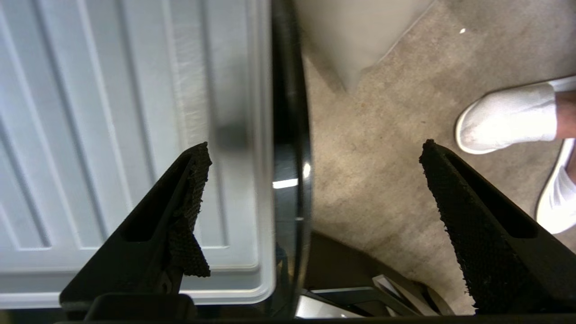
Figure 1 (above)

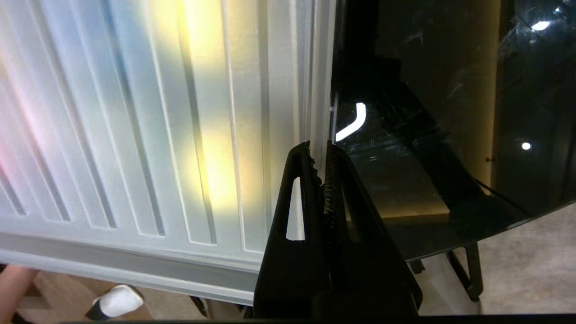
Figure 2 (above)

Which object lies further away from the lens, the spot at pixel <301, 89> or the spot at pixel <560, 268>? the spot at pixel <560, 268>
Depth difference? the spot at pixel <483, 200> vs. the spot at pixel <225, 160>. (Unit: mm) 40 mm
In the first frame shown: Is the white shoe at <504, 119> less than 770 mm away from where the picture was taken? yep
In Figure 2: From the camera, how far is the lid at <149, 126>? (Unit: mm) 174 mm
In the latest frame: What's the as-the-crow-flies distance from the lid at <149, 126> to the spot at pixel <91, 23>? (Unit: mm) 61 mm
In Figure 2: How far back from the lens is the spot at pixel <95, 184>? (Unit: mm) 196 mm
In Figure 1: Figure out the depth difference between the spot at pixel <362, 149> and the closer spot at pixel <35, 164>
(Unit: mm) 422 mm
